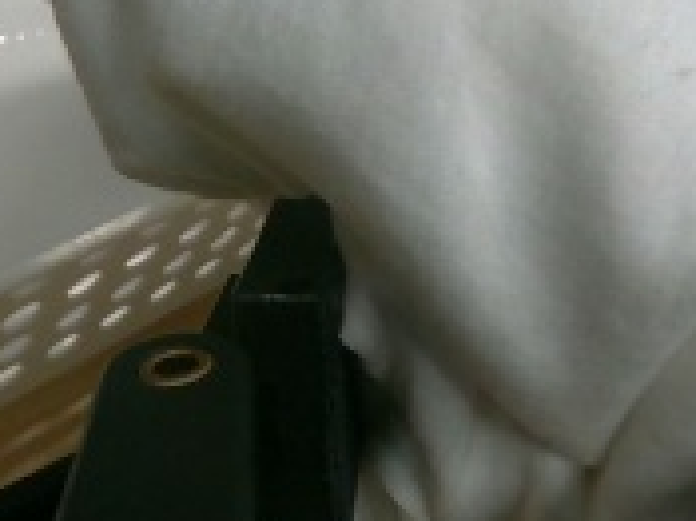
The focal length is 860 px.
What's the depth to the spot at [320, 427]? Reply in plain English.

The estimated depth of the spot at [320, 427] from the camera is 8.1 centimetres.

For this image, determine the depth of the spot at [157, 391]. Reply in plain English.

From the lens, the spot at [157, 391] is about 7.1 centimetres away.

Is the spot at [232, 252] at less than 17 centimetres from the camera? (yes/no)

no

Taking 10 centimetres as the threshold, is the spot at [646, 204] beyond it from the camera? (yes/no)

no

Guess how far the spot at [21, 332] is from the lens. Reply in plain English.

The range from the camera to the spot at [21, 332] is 19.6 centimetres.

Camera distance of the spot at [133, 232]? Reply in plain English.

The photo places the spot at [133, 232] at a depth of 19.1 centimetres.

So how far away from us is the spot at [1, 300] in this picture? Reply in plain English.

The camera depth at the spot at [1, 300] is 17.4 centimetres.

